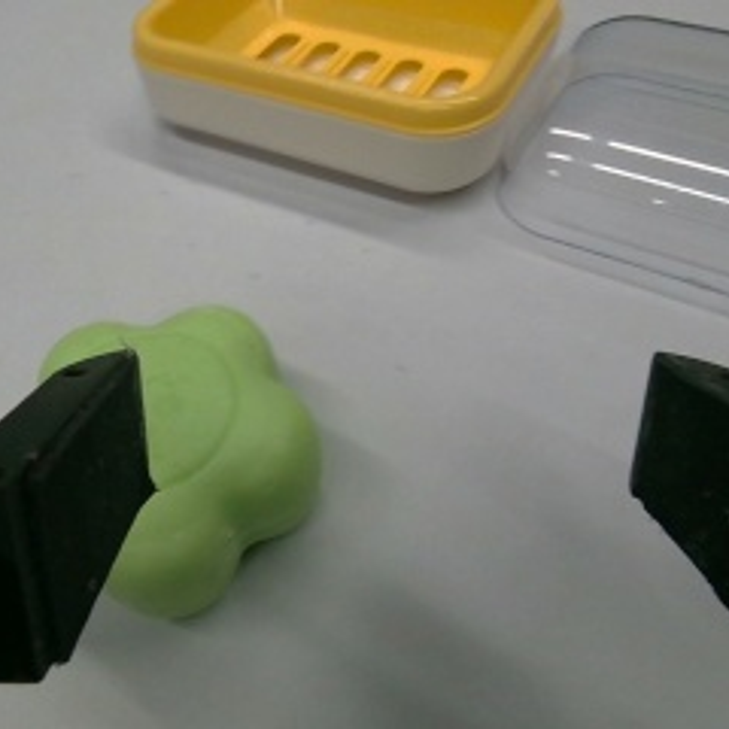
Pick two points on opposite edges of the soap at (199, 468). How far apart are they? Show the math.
Real span ≈ 5.4 cm
Endpoints: (151, 325), (236, 576)
Span in pixels = √((236 − 151)² + (576 − 325)²) = 265 px
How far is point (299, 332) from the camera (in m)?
0.182
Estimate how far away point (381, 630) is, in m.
0.134
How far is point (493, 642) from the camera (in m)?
0.131
